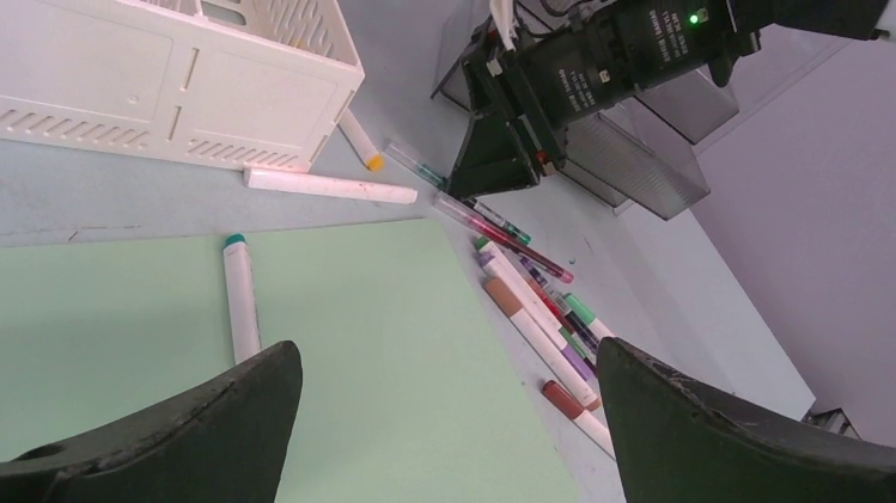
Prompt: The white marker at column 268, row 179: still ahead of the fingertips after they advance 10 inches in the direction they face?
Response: Nope.

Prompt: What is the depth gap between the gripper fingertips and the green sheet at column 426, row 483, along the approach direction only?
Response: About 0.5 inches.

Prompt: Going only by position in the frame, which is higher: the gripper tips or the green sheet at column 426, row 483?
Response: The gripper tips.

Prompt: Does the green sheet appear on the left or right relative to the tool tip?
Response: Left.

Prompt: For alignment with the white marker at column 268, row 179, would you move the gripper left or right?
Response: Left.

